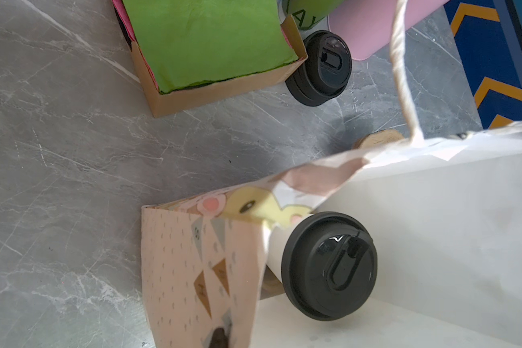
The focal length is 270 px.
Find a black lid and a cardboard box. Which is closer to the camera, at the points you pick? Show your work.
Black lid: pixel (316, 83), depth ≈ 37.6 cm
Cardboard box: pixel (180, 100), depth ≈ 31.1 cm
Comparison: 31.1 < 37.6
Closer to the camera: cardboard box
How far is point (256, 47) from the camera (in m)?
0.342
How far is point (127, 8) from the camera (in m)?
0.289
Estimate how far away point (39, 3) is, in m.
0.306
